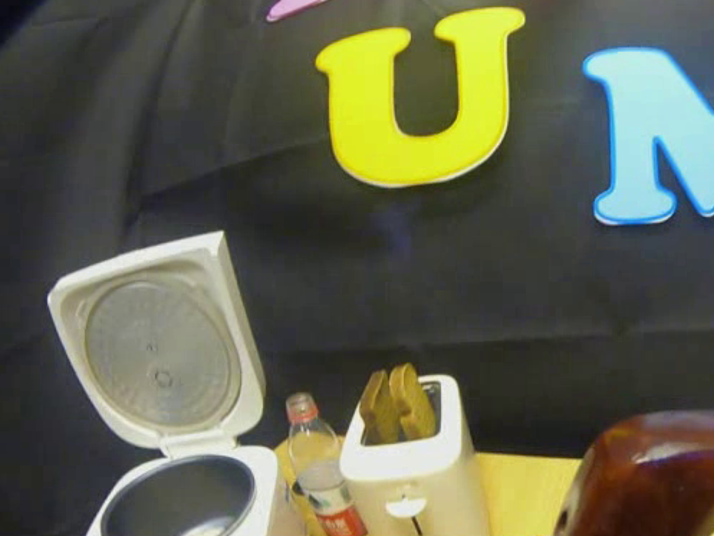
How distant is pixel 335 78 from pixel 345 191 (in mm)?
229

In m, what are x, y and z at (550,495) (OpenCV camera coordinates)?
(0.216, 0.313, 0.460)

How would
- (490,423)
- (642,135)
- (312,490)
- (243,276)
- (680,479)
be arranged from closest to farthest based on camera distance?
(680,479)
(312,490)
(642,135)
(490,423)
(243,276)

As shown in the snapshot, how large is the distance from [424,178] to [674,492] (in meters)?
0.660

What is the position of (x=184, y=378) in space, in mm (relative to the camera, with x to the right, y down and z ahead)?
(-204, 119, 481)

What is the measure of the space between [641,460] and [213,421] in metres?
0.517

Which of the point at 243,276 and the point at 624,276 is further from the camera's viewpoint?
the point at 243,276

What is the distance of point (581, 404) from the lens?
59.3cm

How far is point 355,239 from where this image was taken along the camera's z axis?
2.451 feet

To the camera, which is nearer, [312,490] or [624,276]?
[312,490]

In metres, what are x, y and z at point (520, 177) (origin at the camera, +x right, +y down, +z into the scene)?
(0.218, -0.149, 0.614)

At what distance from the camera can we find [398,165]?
2.277 feet

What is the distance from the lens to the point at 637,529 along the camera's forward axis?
45 mm

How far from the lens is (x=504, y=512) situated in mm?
457

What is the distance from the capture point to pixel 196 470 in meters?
0.464

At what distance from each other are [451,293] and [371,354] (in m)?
0.184

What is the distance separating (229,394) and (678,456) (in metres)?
0.488

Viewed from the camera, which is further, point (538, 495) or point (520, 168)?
point (520, 168)

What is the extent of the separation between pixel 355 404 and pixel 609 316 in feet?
1.519

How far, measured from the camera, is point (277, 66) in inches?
31.56

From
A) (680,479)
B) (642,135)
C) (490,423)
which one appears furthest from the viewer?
(490,423)

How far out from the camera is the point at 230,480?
0.442 m

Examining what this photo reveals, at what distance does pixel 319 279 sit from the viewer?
78.6 centimetres
